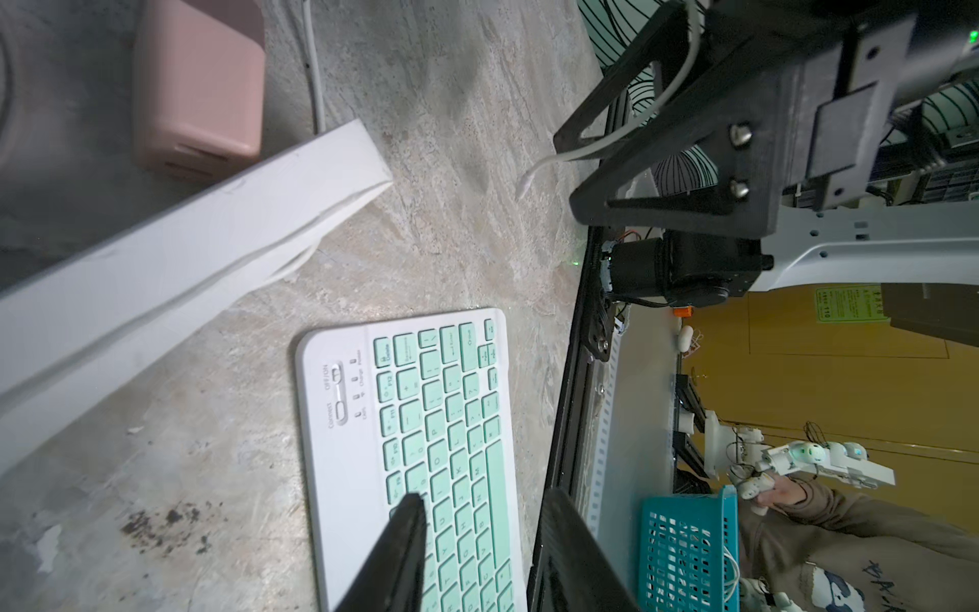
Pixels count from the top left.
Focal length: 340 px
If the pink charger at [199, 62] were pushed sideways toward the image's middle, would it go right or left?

Right

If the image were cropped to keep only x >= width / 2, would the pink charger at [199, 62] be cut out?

Yes

